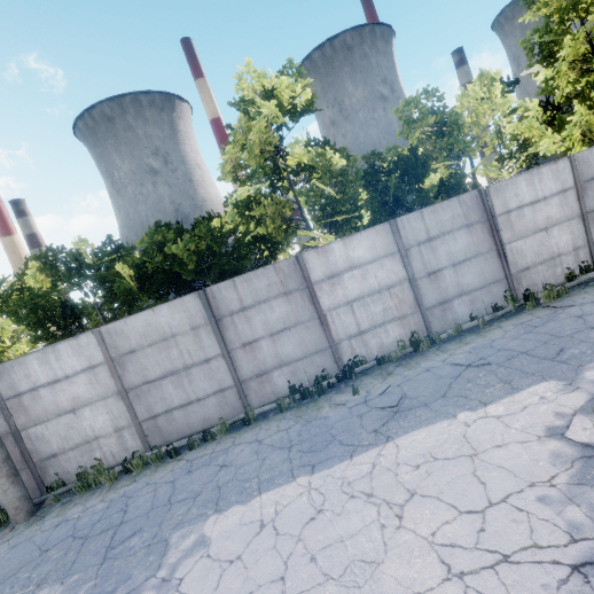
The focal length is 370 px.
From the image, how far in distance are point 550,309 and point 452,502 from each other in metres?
7.32

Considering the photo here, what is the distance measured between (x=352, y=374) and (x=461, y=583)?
21.1ft

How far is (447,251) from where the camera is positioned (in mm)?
10711

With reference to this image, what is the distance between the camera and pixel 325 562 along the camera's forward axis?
4594 mm

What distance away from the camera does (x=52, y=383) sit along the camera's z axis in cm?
1011

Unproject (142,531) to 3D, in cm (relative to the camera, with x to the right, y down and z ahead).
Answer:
(-277, 423, 685)

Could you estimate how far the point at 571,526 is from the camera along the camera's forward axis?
376 centimetres

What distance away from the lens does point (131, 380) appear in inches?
404

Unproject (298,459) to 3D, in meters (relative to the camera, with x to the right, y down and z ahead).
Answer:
(0.05, 3.14, 7.17)

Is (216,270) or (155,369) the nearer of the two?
(155,369)

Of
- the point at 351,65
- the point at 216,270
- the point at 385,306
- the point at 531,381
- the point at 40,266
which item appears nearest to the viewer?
the point at 531,381

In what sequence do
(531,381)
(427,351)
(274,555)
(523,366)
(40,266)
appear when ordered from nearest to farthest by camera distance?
(274,555) < (531,381) < (523,366) < (427,351) < (40,266)

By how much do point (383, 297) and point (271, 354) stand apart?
3681mm

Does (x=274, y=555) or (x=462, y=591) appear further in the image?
(x=274, y=555)

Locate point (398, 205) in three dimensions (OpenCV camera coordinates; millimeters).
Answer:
(4239, -3798, 14982)

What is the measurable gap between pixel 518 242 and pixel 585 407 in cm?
672

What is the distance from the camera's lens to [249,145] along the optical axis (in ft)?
38.8

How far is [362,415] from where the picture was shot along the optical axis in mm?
7874

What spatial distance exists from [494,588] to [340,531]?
6.65ft

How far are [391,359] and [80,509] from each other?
27.3ft

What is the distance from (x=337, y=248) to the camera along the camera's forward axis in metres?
10.6

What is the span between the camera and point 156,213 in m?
73.0

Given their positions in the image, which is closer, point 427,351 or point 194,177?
point 427,351
